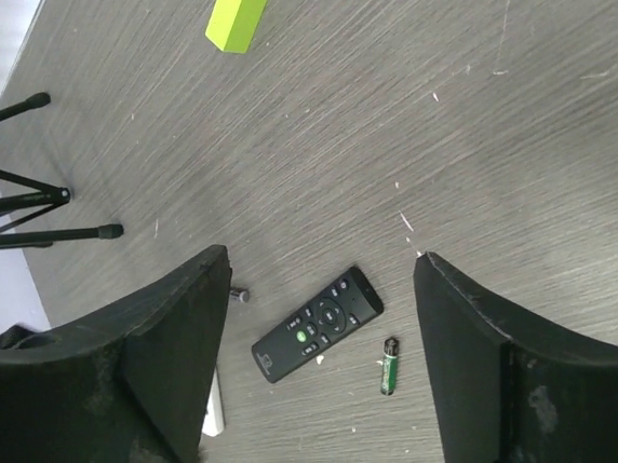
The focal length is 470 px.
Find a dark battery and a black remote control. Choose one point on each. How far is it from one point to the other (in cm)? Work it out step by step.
Dark battery: at (390, 349), depth ≈ 33.8 cm
Black remote control: at (346, 305), depth ≈ 34.8 cm
Gap across the image ≈ 4.3 cm
Depth gap = 34.8 - 33.8 = 1.0 cm
Total distance = sqrt(gap across the image^2 + depth gap^2) = sqrt(4.3^2 + 1.0^2) = 4.4 cm
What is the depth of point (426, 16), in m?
0.280
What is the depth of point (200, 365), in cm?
11.5
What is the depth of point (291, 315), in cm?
38.6
